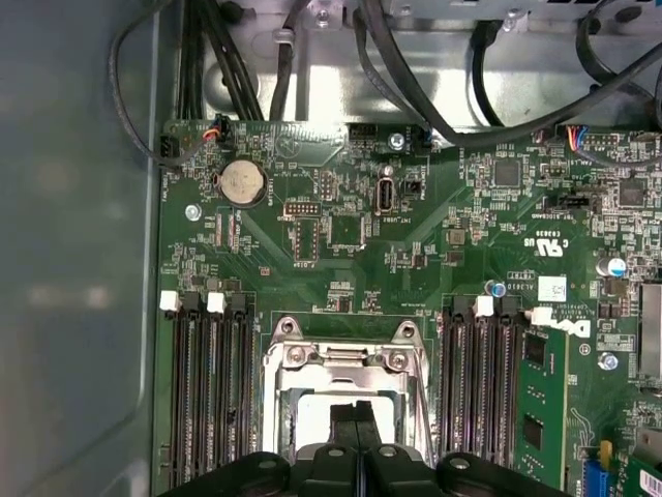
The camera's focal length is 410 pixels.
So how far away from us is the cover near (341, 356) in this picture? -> ~18.6 cm
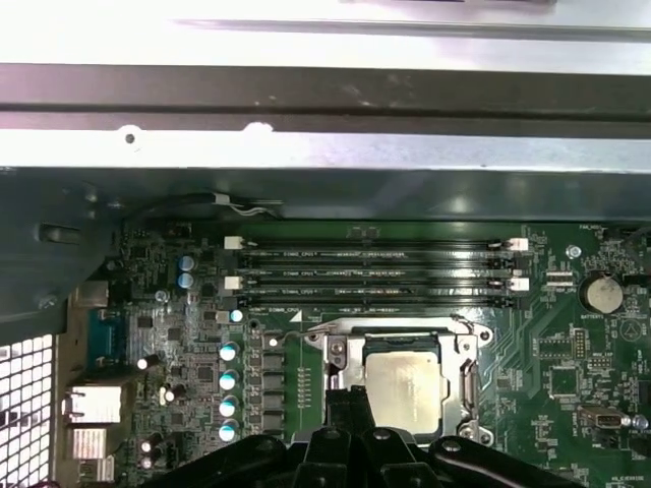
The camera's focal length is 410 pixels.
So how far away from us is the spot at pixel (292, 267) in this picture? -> ~21.9 cm
